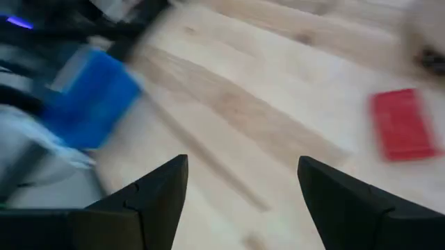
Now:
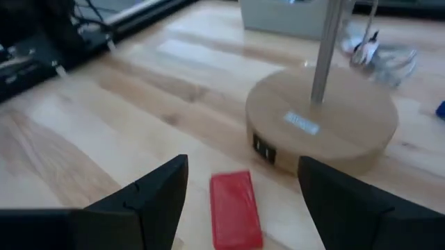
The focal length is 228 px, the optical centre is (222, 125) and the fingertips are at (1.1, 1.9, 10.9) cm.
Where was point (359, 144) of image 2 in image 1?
out of view
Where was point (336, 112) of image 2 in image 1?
out of view
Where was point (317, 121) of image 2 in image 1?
out of view
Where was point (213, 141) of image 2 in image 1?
[361, 58]
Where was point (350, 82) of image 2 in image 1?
out of view
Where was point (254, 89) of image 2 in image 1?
out of view
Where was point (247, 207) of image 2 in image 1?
[420, 125]
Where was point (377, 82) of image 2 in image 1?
out of view
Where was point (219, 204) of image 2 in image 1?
[386, 122]
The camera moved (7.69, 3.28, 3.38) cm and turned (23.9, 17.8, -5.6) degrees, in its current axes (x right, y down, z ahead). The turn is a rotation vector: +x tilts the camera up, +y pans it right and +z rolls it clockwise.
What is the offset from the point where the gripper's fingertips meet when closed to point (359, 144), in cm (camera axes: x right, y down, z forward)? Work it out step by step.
In image 1: out of view, so can't triangulate
Depth ≈ 18.0 cm
Right of the camera = (x − centre x) × depth ÷ focal length = (359 − 222) × 18.0 ÷ 228 = 10.8 cm
Down from the camera = (y − centre y) × depth ÷ focal length = (144 − 125) × 18.0 ÷ 228 = 1.5 cm
Offset = (right, down, depth) − fingertips = (10.8, 1.5, 18.0) − (1.1, 1.9, 10.9) = (9.7, -0.4, 7.1) cm
Between the fingers? no
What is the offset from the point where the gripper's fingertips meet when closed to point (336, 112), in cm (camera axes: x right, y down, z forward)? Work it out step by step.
In image 1: out of view, so can't triangulate
Depth ≈ 20.7 cm
Right of the camera ≈ 10.5 cm
Down from the camera ≈ -1.2 cm
Offset = (right, down, depth) − fingertips = (10.5, -1.2, 20.7) − (1.1, 1.9, 10.9) = (9.4, -3.1, 9.8) cm
Between the fingers? no
